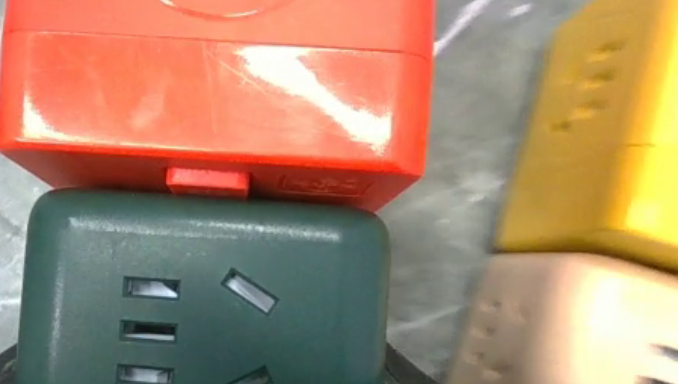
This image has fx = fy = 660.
What's nearer the camera in this picture, the dark green cube socket at x=200, y=375 or the spot at x=11, y=253?

The dark green cube socket at x=200, y=375

which one is more distant the spot at x=588, y=183 or the red cube socket at x=221, y=37

The spot at x=588, y=183

How far does the camera sit from the spot at x=44, y=153?

8.4 centimeters

